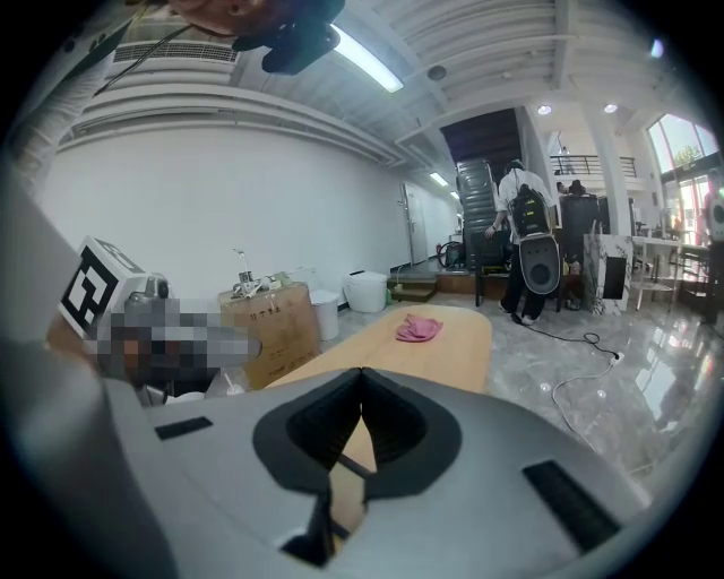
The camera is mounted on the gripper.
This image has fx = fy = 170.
<question>table visible? (Y/N)</question>
<answer>Y</answer>
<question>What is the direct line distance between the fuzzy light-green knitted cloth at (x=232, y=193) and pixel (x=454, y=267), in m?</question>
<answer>I can't find the fuzzy light-green knitted cloth in this picture.</answer>
<question>What's the length of the vector from pixel (x=236, y=287) to pixel (x=401, y=334), in m?</question>
<answer>1.32 m</answer>
<question>depth of the pink cloth
Use m.</question>
<answer>0.63 m</answer>
<question>What distance is pixel (x=292, y=190) from the camera at, in m?</question>
<answer>1.77 m</answer>
